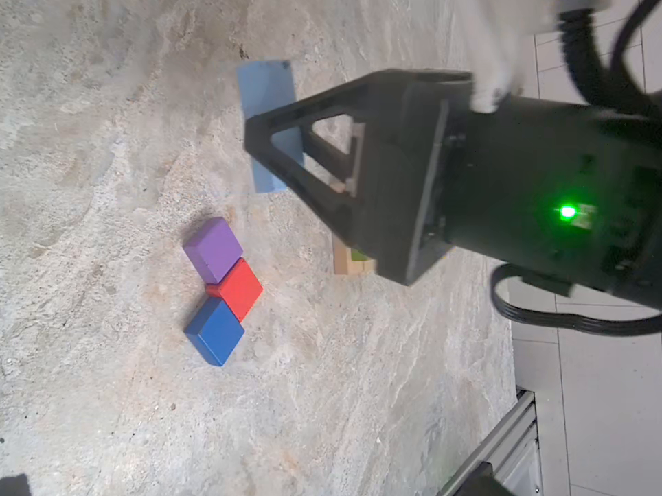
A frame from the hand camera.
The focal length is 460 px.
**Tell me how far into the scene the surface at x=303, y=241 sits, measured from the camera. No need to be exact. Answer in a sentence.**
The distance from the camera to the surface at x=303, y=241 is 15 in.

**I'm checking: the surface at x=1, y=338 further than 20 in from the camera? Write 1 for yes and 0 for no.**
0

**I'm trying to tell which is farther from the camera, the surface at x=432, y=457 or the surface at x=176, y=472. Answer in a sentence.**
Of the pair the surface at x=432, y=457 and the surface at x=176, y=472, the one farther out is the surface at x=432, y=457.

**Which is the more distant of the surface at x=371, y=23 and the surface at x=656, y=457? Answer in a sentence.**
Out of the surface at x=371, y=23 and the surface at x=656, y=457, the one further from the camera is the surface at x=656, y=457.

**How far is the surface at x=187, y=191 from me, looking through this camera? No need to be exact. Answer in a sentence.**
Judging by eye, the surface at x=187, y=191 is 11 in from the camera.

